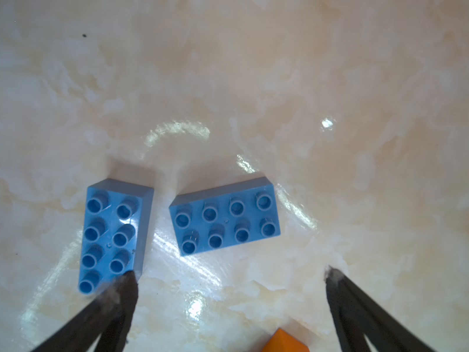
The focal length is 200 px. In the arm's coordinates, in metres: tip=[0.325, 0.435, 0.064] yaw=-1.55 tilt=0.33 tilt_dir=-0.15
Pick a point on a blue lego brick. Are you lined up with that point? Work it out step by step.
Blue lego brick: at (227, 215)
Going straight down, the gripper lands at: (224, 238)
Gap right in the picture: about 0.000 m
Gap up in the picture: about 0.023 m
Picture right, in the arm's axes = (cos(yaw), sin(yaw)) = (cos(-1.55), sin(-1.55)) = (0.021, -1.000)
Picture up, in the arm's axes = (-sin(yaw), cos(yaw)) = (1.000, 0.021)
Move = gap right * picture right + gap up * picture up = 0.000 * (0.021, -1.000) + 0.023 * (1.000, 0.021) = (0.023, 0.000) m
Goal = tip + move = (0.325, 0.435) + (0.023, 0.000) = (0.348, 0.435) m
Distance to move = sqrt(0.023^2 + 0.000^2) = 0.023 m
Lined up (within 0.02 m)? 0.023 >= 0.02, so no
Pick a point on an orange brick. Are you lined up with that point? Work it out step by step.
Orange brick: at (280, 341)
Going straight down, the gripper lands at: (224, 238)
Gap right in the picture: about 0.042 m
Gap up in the picture: about -0.077 m
Picture right, in the arm's axes = (cos(yaw), sin(yaw)) = (cos(-1.55), sin(-1.55)) = (0.021, -1.000)
Picture up, in the arm's axes = (-sin(yaw), cos(yaw)) = (1.000, 0.021)
Move = gap right * picture right + gap up * picture up = 0.042 * (0.021, -1.000) + (-0.077) * (1.000, 0.021) = (-0.076, -0.044) m
Goal = tip + move = (0.325, 0.435) + (-0.076, -0.044) = (0.249, 0.391) m
Distance to move = sqrt((-0.076)^2 + (-0.044)^2) = 0.088 m
Lined up (within 0.02 m)? 0.088 >= 0.02, so no
